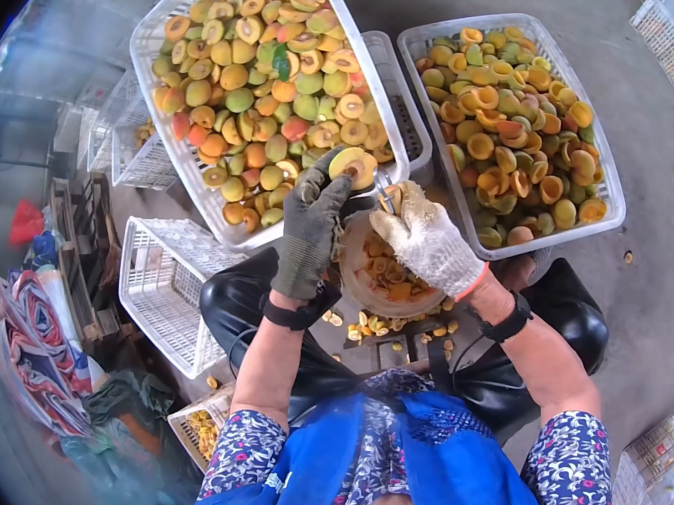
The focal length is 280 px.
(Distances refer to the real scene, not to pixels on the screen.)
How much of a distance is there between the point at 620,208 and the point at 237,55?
0.754 metres

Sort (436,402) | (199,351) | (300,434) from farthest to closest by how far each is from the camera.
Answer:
(199,351)
(436,402)
(300,434)

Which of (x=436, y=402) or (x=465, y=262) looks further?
(x=436, y=402)

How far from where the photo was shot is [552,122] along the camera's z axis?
36.2 centimetres

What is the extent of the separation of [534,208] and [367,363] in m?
0.582

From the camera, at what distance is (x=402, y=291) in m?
0.692

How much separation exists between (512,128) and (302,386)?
56.8 cm

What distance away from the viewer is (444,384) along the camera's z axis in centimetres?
38.7

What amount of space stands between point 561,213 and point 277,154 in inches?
21.19

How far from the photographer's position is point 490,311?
250mm

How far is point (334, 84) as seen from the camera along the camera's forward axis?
0.411 meters

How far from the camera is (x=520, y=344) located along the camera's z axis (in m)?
0.241

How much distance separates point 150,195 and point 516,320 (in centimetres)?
157.5

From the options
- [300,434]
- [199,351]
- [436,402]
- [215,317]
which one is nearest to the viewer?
[300,434]

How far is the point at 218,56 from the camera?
0.361 metres

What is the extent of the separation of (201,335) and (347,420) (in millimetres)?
565

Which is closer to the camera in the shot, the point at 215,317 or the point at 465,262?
the point at 465,262

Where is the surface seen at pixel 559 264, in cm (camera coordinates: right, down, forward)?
(45.1, 2.0, 44.2)

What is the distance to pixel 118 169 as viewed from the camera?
0.937 metres

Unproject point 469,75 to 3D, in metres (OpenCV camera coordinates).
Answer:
(0.252, -0.361, 0.432)

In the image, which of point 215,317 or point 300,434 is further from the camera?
point 215,317

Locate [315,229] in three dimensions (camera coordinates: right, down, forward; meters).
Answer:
(-0.022, -0.024, 0.287)

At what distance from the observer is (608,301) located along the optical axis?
1.690ft
